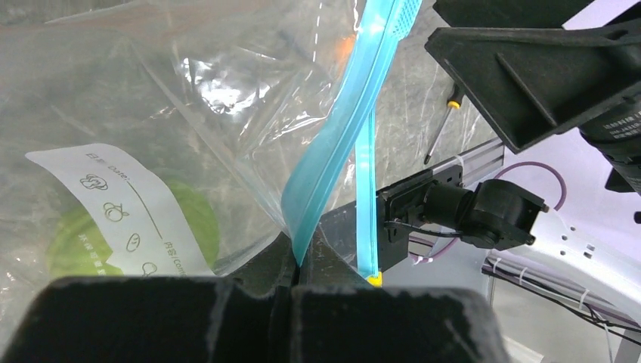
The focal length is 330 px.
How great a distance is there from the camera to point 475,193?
0.445m

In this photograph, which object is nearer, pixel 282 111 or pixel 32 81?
pixel 32 81

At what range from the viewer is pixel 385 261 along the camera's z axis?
0.474 m

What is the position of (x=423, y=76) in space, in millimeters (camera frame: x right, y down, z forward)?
(145, -150, 453)

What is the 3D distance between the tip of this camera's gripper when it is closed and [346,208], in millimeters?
258

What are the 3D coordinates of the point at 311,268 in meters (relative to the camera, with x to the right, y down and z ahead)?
(-0.002, 0.022, 0.085)

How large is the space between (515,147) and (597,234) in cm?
58.3

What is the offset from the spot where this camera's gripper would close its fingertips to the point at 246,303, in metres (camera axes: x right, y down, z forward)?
(-0.003, -0.003, -0.109)

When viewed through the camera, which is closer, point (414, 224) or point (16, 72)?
point (16, 72)

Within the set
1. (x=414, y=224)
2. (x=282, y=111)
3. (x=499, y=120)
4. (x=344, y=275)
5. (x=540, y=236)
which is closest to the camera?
(x=344, y=275)

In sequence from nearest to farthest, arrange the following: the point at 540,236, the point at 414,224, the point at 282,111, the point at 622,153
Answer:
the point at 622,153 < the point at 282,111 < the point at 540,236 < the point at 414,224

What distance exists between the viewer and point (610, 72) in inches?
6.07

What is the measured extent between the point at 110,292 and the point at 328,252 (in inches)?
2.77

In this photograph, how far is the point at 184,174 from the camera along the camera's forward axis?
267 millimetres

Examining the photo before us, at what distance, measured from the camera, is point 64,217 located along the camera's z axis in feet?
0.725

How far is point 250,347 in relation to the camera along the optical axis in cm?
4.8

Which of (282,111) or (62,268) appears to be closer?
(62,268)

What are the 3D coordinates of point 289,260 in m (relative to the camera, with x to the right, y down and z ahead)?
(-0.008, 0.022, 0.092)

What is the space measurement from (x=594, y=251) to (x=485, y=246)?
116 mm

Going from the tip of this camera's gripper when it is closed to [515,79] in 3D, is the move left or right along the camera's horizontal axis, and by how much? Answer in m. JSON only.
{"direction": "right", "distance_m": 0.109}

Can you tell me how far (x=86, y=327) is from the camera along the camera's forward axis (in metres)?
0.031

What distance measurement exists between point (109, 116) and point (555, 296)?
800mm

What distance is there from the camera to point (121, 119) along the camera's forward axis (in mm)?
231

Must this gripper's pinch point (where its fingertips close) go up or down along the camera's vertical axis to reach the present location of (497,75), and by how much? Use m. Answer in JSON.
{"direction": "up", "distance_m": 0.076}

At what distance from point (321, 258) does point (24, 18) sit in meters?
0.230

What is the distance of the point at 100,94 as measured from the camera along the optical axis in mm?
220

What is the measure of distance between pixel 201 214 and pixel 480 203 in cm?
33.4
